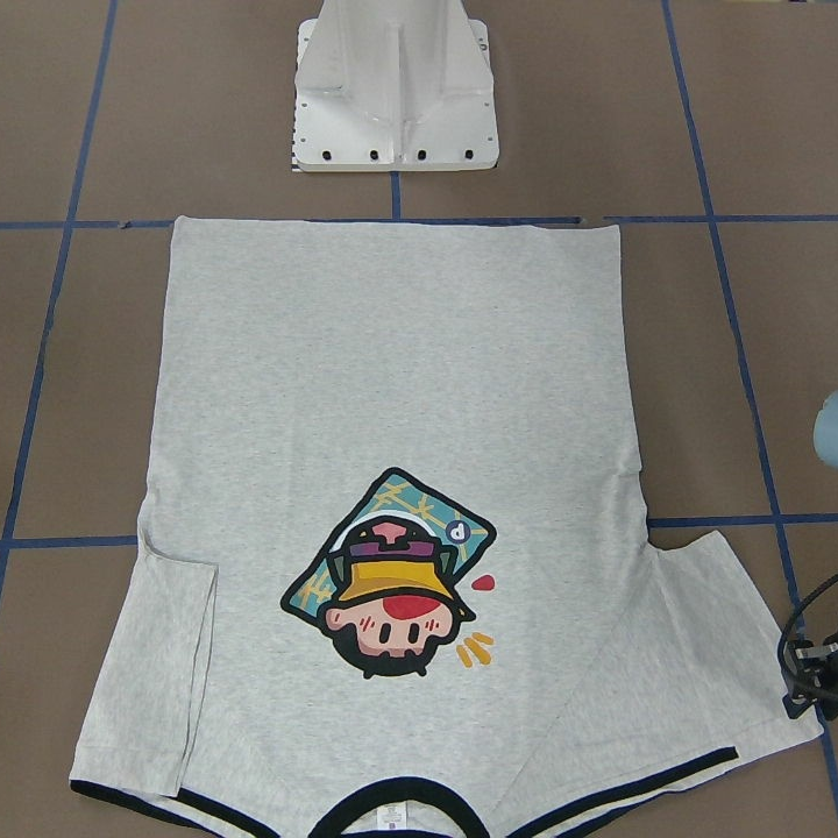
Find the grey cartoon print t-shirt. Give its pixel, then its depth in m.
(397, 568), 0.813 m
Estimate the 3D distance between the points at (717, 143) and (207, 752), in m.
0.96
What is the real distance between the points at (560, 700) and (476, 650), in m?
0.09
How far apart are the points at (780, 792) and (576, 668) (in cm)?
21.3
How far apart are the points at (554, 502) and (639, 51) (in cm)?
69.6
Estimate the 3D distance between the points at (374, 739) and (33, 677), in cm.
32.7
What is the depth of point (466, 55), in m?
1.01
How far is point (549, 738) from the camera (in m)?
0.75
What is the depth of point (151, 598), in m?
0.78
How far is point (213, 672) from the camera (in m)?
0.76
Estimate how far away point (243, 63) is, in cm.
110.3
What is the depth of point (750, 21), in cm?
118.4
